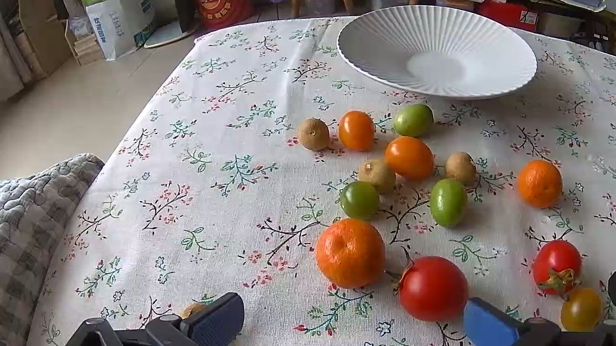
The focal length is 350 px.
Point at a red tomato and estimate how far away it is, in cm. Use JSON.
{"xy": [432, 287], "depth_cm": 17.9}
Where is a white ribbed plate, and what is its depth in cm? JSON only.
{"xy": [429, 50], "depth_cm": 35.7}
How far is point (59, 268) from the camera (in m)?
0.223
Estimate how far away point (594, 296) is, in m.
0.176
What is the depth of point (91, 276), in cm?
21.9
